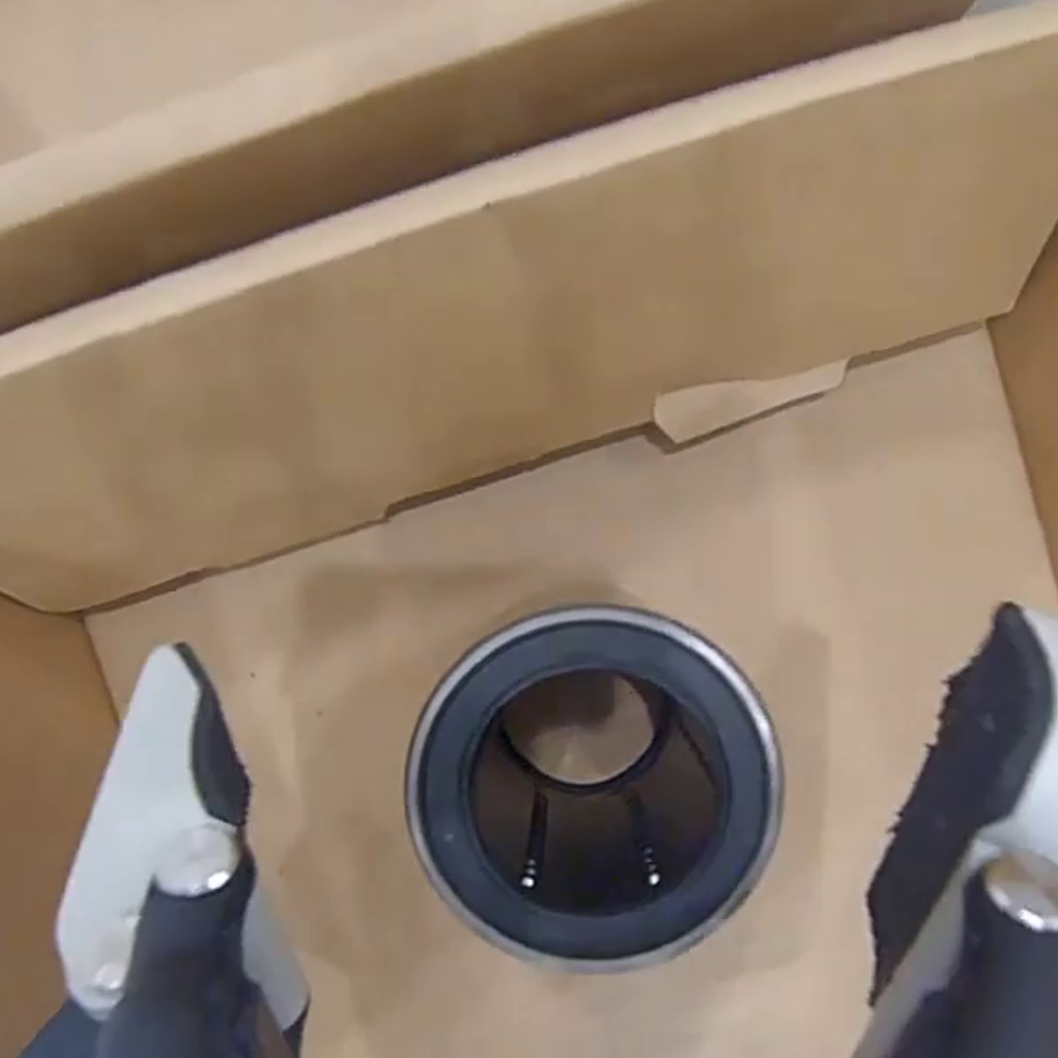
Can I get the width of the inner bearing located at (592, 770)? Roughly 49 mm
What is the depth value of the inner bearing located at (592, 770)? Roughly 180 mm
